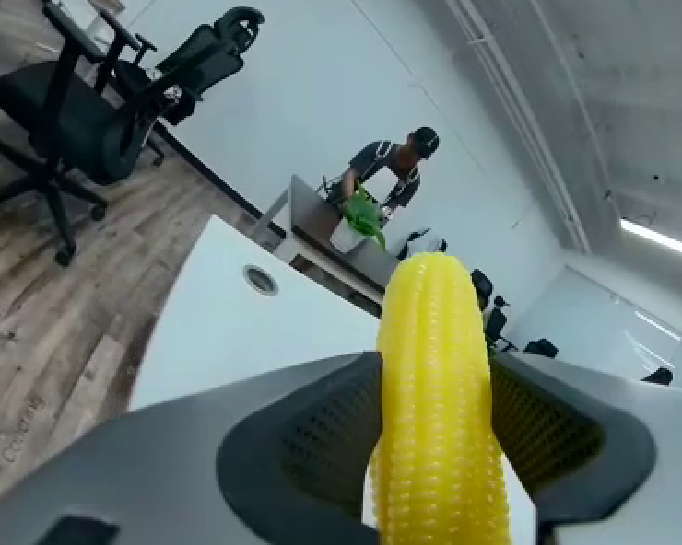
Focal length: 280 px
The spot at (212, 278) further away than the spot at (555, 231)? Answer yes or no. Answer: no
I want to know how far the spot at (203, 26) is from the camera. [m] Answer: 1.69 m
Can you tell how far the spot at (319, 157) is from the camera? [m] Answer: 2.70 m
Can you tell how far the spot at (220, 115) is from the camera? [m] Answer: 2.38 m
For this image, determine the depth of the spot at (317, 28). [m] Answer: 2.07 m
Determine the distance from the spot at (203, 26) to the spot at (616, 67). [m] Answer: 4.01 m
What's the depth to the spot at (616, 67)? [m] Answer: 1.43 m
